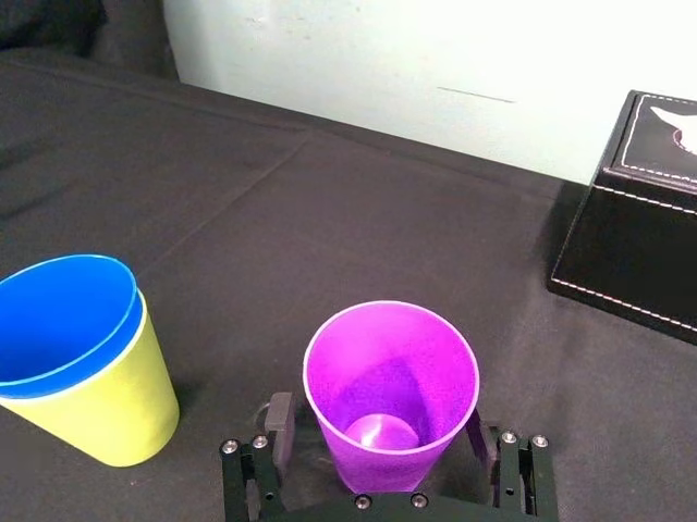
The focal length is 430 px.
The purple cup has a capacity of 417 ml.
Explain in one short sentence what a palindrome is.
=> A palindrome is a word or phrase that reads the same forwards and backwards.
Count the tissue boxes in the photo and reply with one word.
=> One
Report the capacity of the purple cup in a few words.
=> 417 ml
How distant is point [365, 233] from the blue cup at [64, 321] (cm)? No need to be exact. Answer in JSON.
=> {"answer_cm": 21}
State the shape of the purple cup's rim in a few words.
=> Round, like a circle
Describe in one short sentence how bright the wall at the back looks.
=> The wall is very bright and looks overexposed toward the right.
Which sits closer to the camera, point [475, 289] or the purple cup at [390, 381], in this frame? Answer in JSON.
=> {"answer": "purple cup at [390, 381]"}
